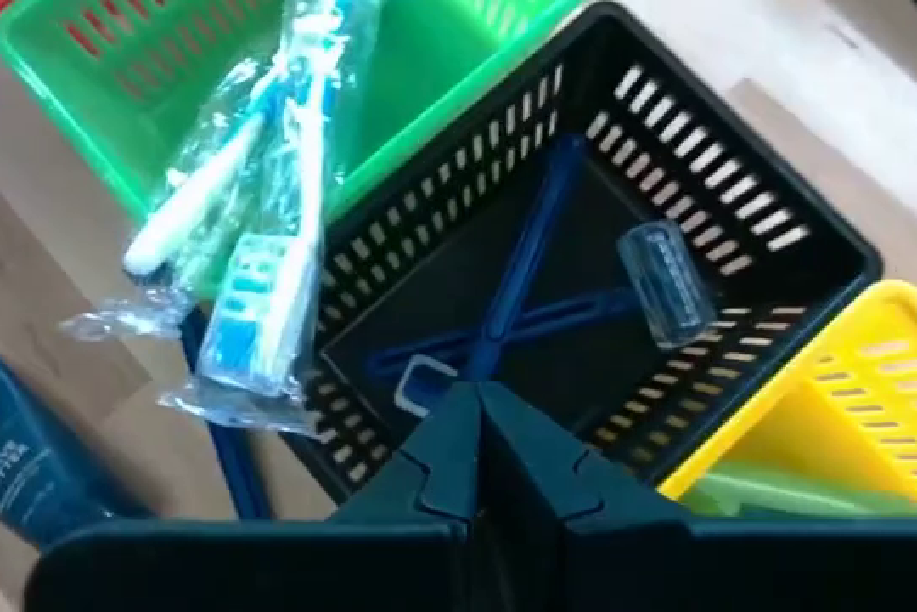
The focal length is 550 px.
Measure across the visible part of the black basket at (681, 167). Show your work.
True size ≈ 10.8 cm
Edges: (406, 164), (684, 458)
Size in pixels = √((684 - 406)² + (458 - 164)²) = 405 px
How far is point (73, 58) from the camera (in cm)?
17.7
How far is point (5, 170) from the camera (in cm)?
21.4
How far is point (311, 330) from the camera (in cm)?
13.1
